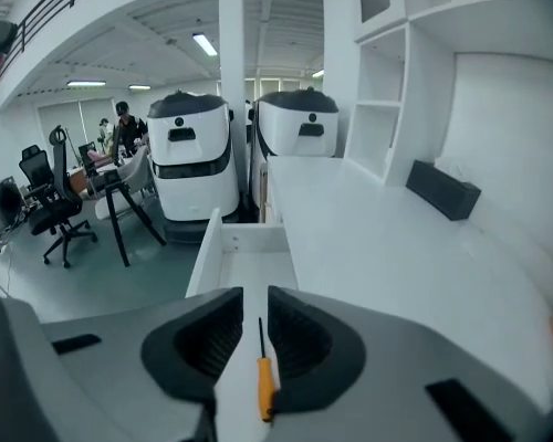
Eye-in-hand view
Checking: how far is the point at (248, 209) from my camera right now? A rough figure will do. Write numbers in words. sixty-one inches
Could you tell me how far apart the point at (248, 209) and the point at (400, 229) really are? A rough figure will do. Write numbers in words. fifty-three inches
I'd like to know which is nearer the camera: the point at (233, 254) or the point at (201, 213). the point at (233, 254)
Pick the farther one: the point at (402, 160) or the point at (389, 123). the point at (389, 123)
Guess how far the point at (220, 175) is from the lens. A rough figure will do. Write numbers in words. forty inches
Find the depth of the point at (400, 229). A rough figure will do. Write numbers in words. thirteen inches
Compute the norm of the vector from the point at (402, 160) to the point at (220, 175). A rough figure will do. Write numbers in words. thirty-seven inches
